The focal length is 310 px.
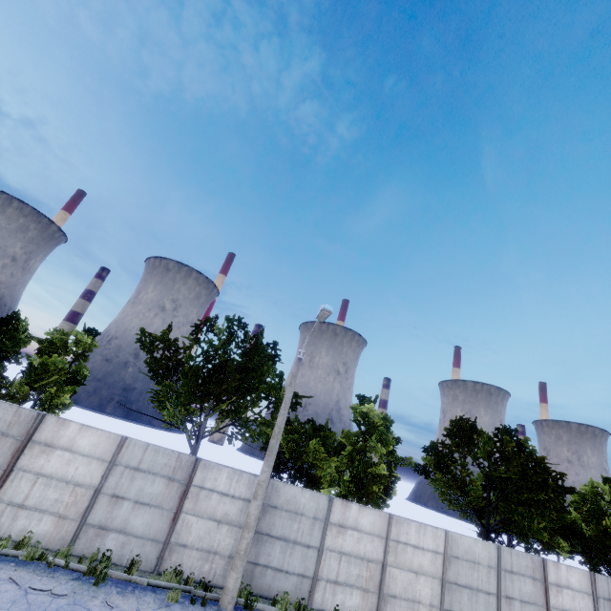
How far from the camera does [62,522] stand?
33.9ft

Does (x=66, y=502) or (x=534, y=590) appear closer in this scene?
(x=66, y=502)

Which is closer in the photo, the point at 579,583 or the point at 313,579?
the point at 313,579

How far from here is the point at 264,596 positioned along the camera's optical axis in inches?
442

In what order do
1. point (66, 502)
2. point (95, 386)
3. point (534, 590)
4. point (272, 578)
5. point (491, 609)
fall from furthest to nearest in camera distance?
point (95, 386) > point (534, 590) > point (491, 609) > point (272, 578) > point (66, 502)

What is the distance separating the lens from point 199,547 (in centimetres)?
1115

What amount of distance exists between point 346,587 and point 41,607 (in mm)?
9990

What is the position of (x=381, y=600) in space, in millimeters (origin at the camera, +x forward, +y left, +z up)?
(12203, -3032, -11803)

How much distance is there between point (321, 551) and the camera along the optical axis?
12188mm

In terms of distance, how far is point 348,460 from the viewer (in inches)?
631

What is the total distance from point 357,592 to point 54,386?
17112mm

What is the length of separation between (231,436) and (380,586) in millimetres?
8855

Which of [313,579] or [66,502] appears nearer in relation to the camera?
[66,502]

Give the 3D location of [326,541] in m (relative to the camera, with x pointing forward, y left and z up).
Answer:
(12.40, -0.87, -9.59)

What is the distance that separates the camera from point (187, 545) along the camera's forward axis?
36.3ft

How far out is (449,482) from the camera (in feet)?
65.7

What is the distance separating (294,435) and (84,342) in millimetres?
12540

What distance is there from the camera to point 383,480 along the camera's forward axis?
13.6 m

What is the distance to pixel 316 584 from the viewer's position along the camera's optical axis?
1180cm

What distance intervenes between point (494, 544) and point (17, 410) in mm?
20795

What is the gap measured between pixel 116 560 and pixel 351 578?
28.7 ft

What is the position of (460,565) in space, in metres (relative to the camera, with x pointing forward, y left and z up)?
(13.59, -6.90, -11.58)

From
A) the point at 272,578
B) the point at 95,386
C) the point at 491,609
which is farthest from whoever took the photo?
the point at 95,386
